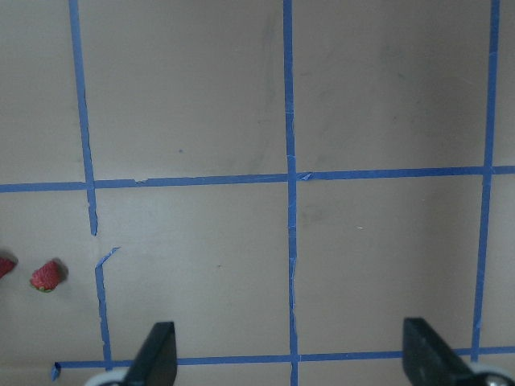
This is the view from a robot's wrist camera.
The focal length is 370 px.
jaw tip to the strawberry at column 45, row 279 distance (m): 0.391
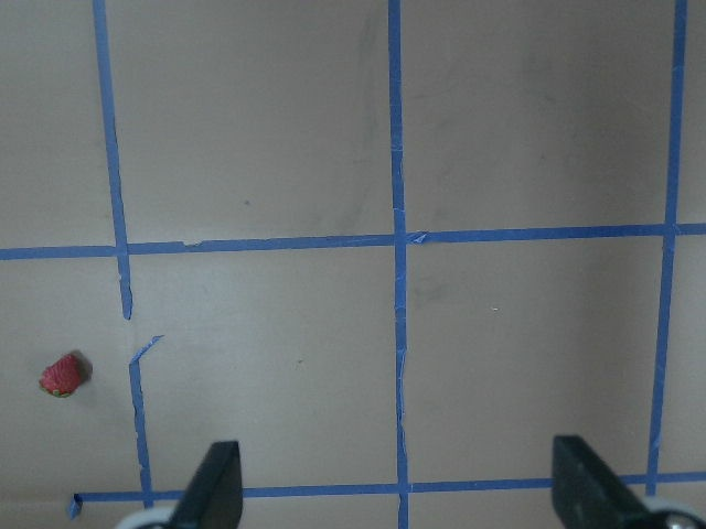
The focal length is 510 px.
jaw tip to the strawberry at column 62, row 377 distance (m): 0.390
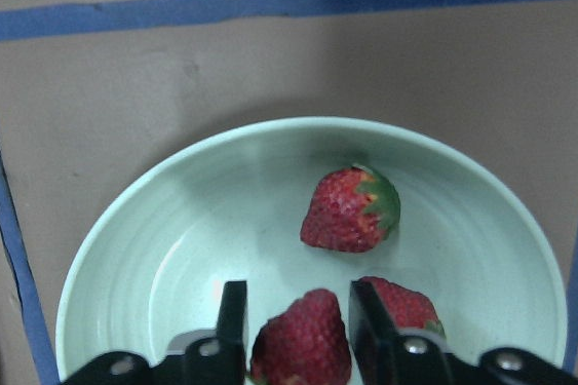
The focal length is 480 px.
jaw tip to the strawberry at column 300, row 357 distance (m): 0.015
